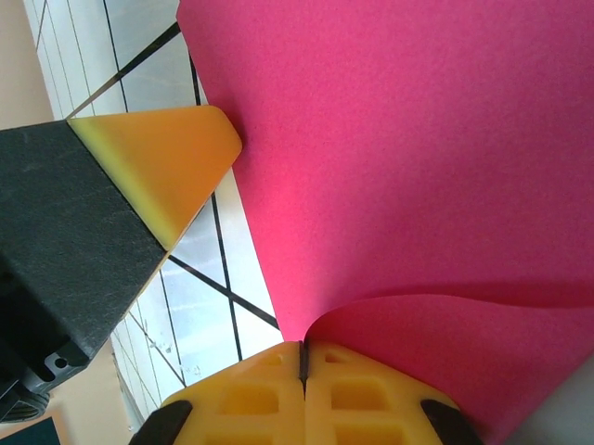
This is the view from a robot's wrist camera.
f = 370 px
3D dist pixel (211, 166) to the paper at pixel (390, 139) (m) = 0.049
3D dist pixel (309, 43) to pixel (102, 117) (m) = 0.048
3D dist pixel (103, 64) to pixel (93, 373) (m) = 0.597
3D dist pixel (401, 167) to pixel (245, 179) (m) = 0.059
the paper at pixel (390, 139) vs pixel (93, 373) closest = paper at pixel (390, 139)
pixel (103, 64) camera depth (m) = 0.224
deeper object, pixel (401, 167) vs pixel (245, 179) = pixel (245, 179)
